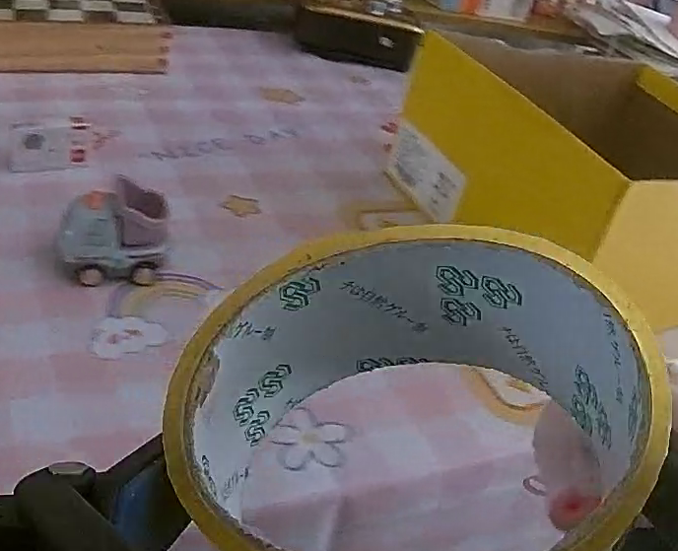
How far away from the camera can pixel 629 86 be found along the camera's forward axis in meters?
0.604

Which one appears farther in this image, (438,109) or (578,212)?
(438,109)

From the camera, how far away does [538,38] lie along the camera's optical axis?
96.1 cm

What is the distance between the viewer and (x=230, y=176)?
1.652 feet

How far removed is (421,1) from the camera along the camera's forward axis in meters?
0.916

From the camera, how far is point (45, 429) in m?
0.295

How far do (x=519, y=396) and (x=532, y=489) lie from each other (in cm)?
5.0

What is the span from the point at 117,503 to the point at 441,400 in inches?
11.03

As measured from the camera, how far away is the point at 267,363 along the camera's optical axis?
13.8cm

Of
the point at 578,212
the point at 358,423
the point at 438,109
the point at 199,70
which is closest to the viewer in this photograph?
the point at 358,423

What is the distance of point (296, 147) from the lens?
567 mm

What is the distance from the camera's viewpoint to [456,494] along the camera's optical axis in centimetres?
34.1

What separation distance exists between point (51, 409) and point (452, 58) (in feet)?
1.088

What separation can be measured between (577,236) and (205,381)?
0.985ft

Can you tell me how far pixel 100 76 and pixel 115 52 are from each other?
24 millimetres

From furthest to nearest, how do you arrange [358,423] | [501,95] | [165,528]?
[501,95] > [358,423] > [165,528]

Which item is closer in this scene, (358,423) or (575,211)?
(358,423)

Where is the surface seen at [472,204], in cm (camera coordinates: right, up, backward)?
(8.5, 4.5, -46.4)

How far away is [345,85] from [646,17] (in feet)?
1.720

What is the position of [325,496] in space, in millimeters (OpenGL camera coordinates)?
(-7, -94, -304)

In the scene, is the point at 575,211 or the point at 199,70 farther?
the point at 199,70

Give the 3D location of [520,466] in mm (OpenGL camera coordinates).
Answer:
(89, -96, -352)

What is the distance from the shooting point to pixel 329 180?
0.529 meters
